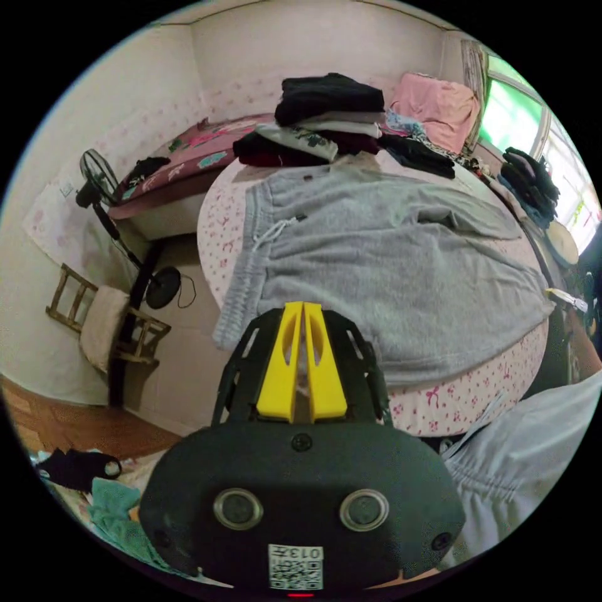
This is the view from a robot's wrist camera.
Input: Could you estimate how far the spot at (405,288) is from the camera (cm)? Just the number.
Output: 28.5
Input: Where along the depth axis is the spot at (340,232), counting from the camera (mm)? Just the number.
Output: 331
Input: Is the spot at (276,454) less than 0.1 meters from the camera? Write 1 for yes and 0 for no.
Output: 1
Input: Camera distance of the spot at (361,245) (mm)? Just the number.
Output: 308
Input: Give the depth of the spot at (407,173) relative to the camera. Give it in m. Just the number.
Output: 0.497
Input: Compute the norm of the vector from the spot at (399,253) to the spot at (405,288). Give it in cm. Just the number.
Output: 7.7
